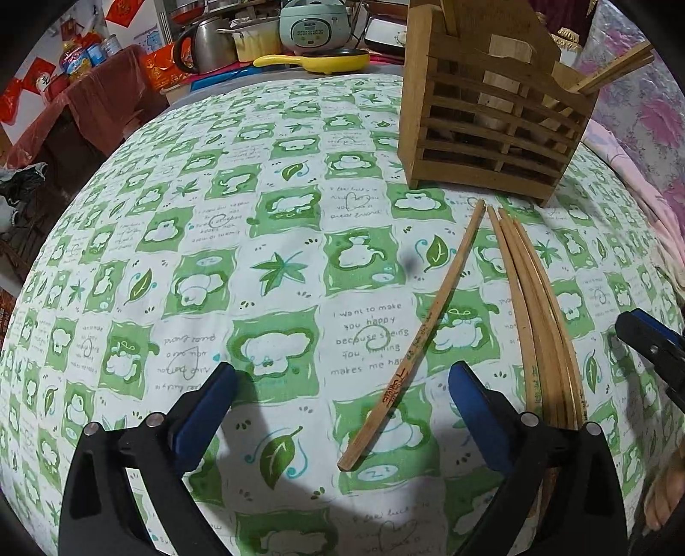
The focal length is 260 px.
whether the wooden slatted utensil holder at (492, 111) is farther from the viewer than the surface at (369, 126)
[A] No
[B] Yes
[A] No

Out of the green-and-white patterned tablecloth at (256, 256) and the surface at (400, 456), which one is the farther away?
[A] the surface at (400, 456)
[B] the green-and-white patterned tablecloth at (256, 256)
[B] the green-and-white patterned tablecloth at (256, 256)

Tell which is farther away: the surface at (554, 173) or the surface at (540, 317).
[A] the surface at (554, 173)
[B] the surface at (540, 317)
[A] the surface at (554, 173)

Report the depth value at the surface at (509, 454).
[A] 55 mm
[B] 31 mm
[A] 55 mm

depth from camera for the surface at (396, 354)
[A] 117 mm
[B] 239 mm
[A] 117 mm

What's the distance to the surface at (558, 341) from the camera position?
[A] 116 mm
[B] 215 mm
[A] 116 mm

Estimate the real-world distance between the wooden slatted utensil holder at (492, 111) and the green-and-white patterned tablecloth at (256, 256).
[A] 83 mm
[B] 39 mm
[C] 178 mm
[C] 178 mm

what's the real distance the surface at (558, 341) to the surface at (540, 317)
20 mm

